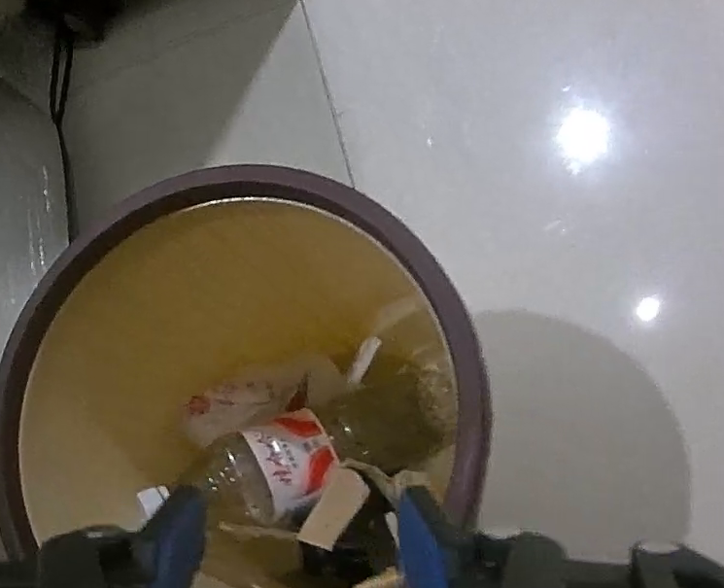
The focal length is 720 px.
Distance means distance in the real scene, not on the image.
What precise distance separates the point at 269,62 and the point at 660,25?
0.38 meters

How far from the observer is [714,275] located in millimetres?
524

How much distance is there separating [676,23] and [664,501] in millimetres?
424

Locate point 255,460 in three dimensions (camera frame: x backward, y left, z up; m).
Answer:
(-0.424, 0.064, -0.100)

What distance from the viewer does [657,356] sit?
518 millimetres

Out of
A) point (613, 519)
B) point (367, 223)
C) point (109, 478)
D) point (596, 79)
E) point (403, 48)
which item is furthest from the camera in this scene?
point (403, 48)

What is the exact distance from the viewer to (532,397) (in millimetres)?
535

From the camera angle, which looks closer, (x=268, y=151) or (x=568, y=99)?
(x=568, y=99)

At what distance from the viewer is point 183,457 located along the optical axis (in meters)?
0.48

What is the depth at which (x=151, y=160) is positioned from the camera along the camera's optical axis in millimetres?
701

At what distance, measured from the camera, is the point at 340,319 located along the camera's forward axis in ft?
1.54

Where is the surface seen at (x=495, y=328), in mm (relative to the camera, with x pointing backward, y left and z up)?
(-559, -104, -27)

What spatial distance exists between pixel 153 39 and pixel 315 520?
1.976 feet

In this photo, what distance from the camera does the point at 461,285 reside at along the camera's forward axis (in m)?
0.58

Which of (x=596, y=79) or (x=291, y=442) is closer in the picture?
(x=291, y=442)

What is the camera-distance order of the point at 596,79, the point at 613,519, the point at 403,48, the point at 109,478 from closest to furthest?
the point at 109,478, the point at 613,519, the point at 596,79, the point at 403,48

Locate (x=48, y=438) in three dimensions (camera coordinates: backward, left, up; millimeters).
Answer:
(-363, 171, -79)

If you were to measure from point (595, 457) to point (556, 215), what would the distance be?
7.70 inches

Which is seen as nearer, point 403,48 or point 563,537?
point 563,537

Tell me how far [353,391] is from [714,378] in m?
0.28

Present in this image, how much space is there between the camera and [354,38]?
68.4cm

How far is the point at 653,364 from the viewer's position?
1.696 feet
